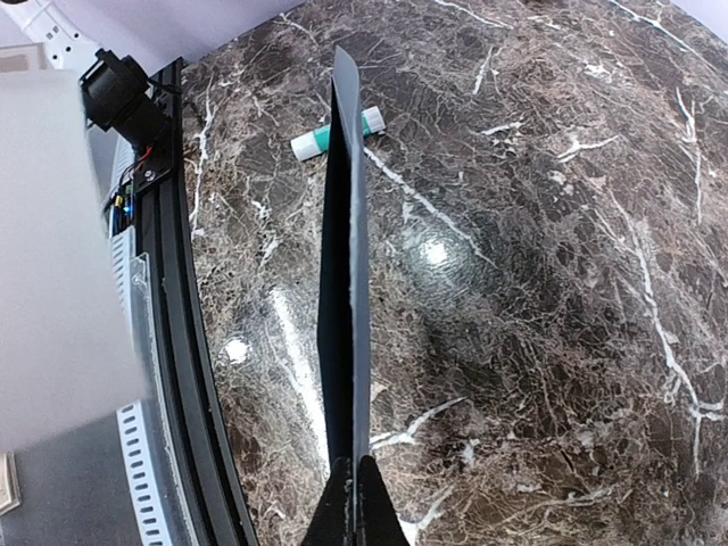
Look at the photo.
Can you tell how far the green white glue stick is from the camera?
35 centimetres
